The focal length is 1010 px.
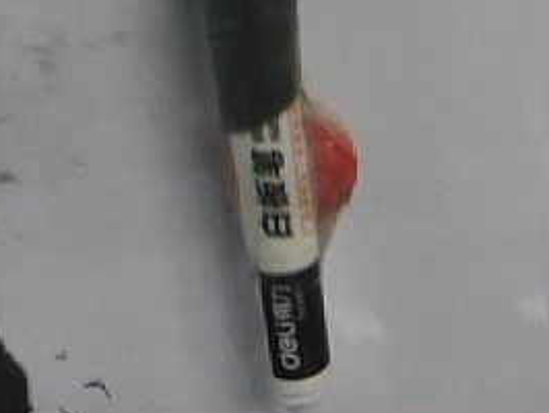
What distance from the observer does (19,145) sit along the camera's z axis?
224mm

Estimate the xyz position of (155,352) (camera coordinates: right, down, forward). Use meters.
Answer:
(-0.028, 0.035, 0.250)

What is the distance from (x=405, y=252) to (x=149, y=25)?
0.082m

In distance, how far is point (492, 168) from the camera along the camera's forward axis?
239 mm

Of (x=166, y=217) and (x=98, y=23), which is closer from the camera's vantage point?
(x=98, y=23)

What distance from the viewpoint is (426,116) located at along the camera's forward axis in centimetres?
23.1

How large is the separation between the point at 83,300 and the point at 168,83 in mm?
56

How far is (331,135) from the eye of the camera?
22.1cm

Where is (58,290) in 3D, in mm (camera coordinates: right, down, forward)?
(-49, 19, 239)

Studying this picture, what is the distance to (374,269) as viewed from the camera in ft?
0.809

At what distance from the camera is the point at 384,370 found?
26.0 cm

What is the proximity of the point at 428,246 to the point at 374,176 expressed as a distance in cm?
2.4

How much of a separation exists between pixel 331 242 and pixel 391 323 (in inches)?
1.14

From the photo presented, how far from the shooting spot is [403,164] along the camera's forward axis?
236 mm

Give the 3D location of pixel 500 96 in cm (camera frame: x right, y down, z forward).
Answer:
(5.3, -2.6, 23.2)

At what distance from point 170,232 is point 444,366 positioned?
81 millimetres

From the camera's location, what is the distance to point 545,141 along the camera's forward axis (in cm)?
23.9

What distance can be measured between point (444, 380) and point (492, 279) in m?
0.031

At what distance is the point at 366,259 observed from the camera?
245 mm

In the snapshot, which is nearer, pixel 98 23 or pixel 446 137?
pixel 98 23
